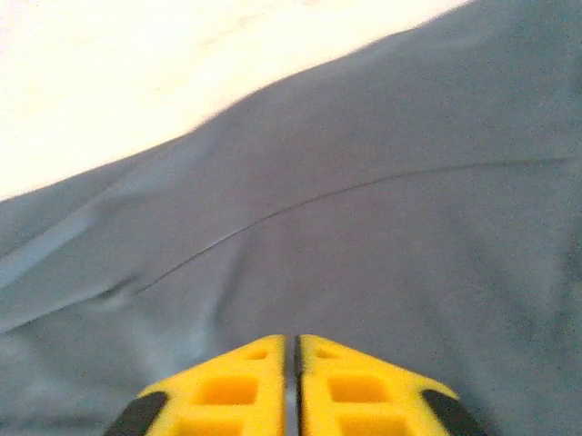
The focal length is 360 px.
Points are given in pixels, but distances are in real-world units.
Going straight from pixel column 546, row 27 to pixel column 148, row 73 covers 0.213 m.
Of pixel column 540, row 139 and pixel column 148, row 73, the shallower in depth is pixel column 540, row 139.
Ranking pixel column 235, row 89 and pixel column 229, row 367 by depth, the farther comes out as pixel column 235, row 89.
